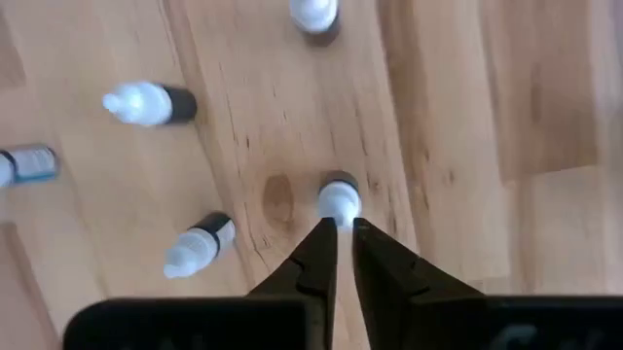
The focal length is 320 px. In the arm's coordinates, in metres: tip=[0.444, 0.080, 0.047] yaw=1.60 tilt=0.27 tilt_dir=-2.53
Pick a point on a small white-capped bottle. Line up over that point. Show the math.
Small white-capped bottle: pixel (339, 198)
Where the gripper would land: (351, 206)
Gap right in the image ≈ -0.006 m
Gap up in the image ≈ 0.003 m
Image right, in the arm's axes = (cos(yaw), sin(yaw)) = (cos(1.60), sin(1.60)) = (-0.029, 1.000)
Image up, in the arm's axes = (-sin(yaw), cos(yaw)) = (-1.000, -0.029)
Move = gap right × image right + gap up × image up = -0.006 × (-0.029, 1.000) + 0.003 × (-1.000, -0.029) = (-0.003, -0.006) m
Goal = tip + move = (0.444, 0.080) + (-0.003, -0.006) = (0.441, 0.074) m
Distance to move = √((-0.003)² + (-0.006)²) = 0.007 m
Lined up already (within 0.02 m)? 0.007 < 0.02, so yes
